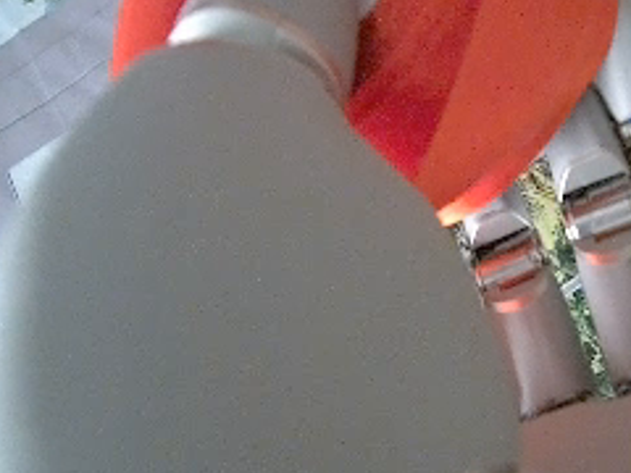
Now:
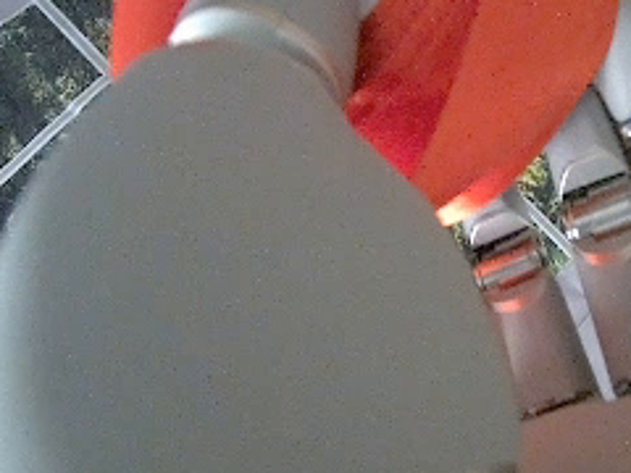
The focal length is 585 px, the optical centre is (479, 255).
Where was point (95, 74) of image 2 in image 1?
hidden
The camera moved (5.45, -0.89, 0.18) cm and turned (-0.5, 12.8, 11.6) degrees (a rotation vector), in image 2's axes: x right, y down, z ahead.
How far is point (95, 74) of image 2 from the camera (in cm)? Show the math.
Match in image 1: hidden, so can't triangulate
Depth by eye ≈ 58.0 cm
